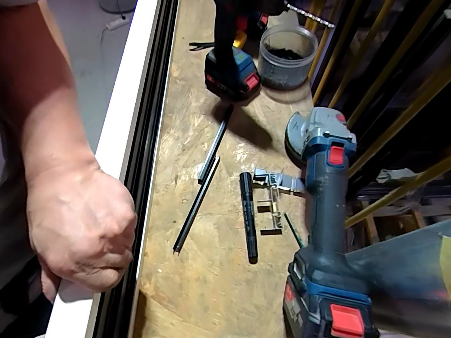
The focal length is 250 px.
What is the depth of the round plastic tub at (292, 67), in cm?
53.8
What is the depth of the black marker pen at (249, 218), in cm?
40.8
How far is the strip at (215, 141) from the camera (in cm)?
48.0
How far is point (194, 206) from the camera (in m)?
0.42
